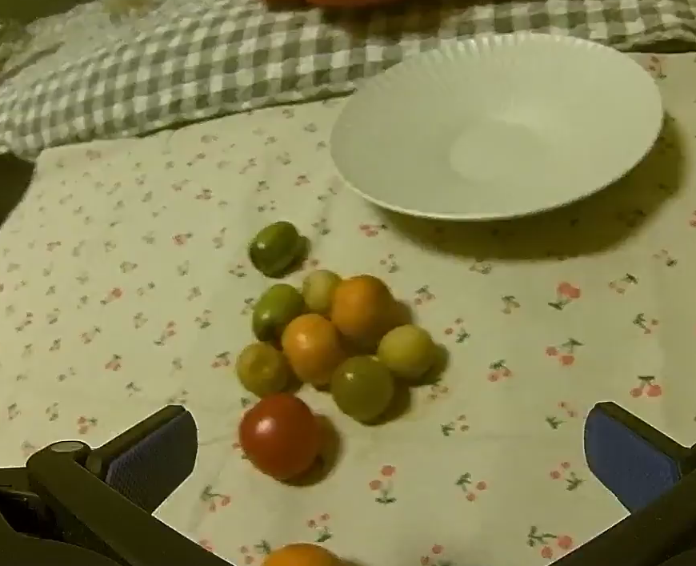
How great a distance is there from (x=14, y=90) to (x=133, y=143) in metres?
0.30

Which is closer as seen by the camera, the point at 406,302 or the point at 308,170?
the point at 406,302

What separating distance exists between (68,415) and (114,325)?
0.238 feet

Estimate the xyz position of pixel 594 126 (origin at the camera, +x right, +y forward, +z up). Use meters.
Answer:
(0.156, 0.350, 0.100)

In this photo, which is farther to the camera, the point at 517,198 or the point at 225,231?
the point at 225,231

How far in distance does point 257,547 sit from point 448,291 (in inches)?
6.41

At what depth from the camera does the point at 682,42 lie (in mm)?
371

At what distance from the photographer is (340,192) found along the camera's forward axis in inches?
15.89

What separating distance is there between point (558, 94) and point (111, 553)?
39.9 centimetres

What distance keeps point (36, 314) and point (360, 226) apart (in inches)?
10.49

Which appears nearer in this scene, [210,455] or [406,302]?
[210,455]

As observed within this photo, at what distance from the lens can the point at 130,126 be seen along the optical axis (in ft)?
1.88

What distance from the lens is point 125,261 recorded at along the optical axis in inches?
17.16

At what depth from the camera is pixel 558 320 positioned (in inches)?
10.99

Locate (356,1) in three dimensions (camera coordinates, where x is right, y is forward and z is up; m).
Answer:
(0.004, 0.461, 0.235)

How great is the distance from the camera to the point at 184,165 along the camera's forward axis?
20.06 inches

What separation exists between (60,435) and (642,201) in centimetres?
37.7

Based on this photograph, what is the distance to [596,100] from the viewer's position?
1.176 feet

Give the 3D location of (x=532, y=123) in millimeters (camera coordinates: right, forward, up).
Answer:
(126, 389, 110)

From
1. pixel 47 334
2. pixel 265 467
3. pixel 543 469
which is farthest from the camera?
pixel 47 334

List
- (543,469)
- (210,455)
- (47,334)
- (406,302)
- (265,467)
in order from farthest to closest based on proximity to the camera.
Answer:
1. (47,334)
2. (406,302)
3. (210,455)
4. (265,467)
5. (543,469)

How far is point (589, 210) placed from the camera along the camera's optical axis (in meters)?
0.32

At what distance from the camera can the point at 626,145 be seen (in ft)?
1.02
